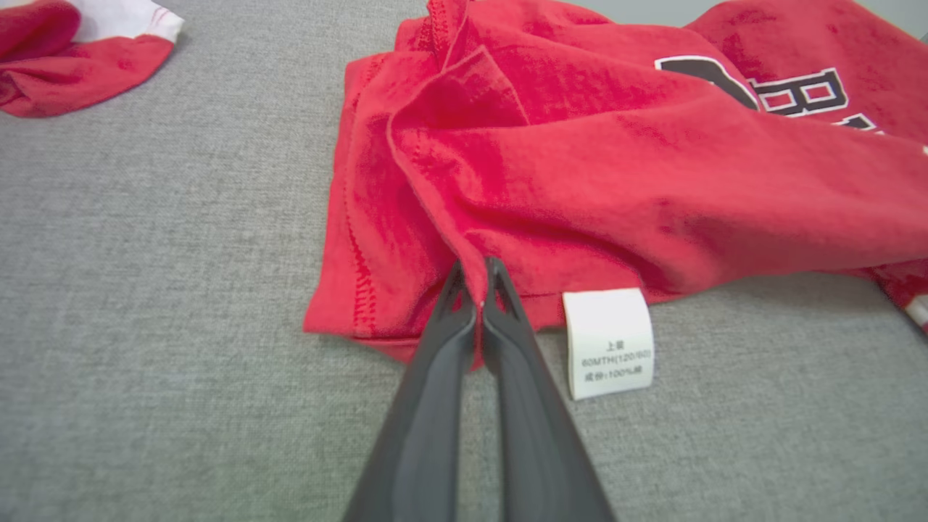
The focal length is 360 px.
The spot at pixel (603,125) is 0.03m above the tabletop.
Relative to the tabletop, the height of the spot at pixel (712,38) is 0.03m.
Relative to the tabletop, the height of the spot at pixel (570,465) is 0.05m.
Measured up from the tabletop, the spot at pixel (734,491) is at 0.00m.
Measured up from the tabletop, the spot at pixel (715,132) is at 0.03m.
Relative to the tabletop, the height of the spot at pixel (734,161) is 0.03m.
